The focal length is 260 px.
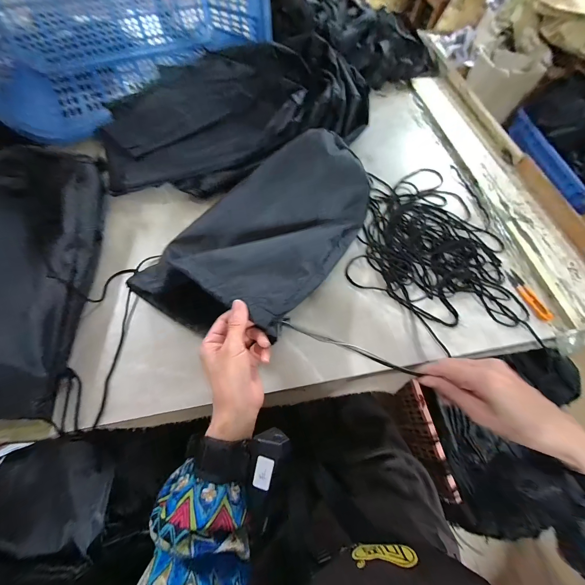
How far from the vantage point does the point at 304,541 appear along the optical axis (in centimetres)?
35.1

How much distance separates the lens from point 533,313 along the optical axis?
448 mm

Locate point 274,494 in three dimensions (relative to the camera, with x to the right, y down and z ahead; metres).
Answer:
(-0.027, 0.304, 0.397)

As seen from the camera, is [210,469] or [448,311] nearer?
[210,469]

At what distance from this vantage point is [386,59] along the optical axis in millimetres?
662

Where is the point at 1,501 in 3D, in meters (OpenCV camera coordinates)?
(-0.594, 0.427, 0.538)

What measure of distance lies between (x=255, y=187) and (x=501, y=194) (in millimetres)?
513

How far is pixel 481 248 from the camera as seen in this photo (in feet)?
1.627

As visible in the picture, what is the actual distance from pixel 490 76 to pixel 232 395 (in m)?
1.753

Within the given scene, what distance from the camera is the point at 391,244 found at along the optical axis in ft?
1.609

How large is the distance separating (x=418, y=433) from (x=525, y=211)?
0.711 metres

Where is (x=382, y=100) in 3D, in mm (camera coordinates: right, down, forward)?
(241, -511, 701)

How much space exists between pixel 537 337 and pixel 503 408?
0.277m

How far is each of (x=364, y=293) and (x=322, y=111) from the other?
0.385 metres

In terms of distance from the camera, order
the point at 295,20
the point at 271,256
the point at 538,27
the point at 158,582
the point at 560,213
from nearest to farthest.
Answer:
the point at 158,582 < the point at 271,256 < the point at 560,213 < the point at 295,20 < the point at 538,27

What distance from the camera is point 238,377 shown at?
0.272m

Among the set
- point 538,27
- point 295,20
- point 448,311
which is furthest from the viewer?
point 538,27

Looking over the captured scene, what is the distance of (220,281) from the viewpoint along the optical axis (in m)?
0.333

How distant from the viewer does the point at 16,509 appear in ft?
1.768

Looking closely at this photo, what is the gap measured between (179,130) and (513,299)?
2.357 feet

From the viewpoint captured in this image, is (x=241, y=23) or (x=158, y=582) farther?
(x=241, y=23)

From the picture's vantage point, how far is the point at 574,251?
19.54 inches

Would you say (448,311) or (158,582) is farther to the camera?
(448,311)
